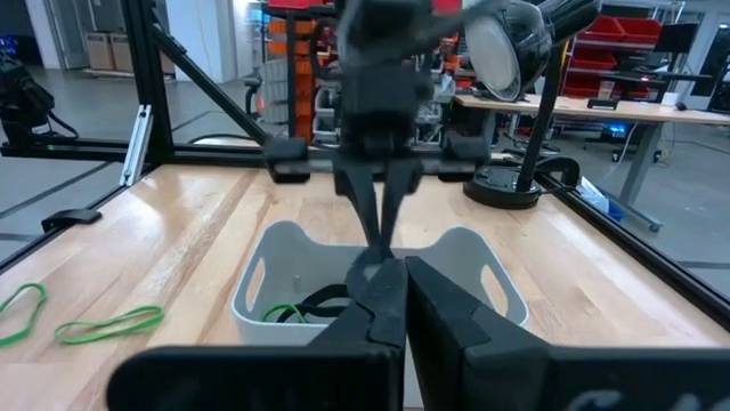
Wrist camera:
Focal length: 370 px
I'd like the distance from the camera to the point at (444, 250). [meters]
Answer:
0.353 m
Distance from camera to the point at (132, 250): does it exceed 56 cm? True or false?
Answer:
False
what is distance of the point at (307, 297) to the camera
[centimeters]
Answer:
35.1 cm
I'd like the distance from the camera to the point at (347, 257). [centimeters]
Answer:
35.4 cm
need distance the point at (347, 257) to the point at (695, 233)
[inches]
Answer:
122.9 in
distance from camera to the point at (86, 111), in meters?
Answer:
3.483 m
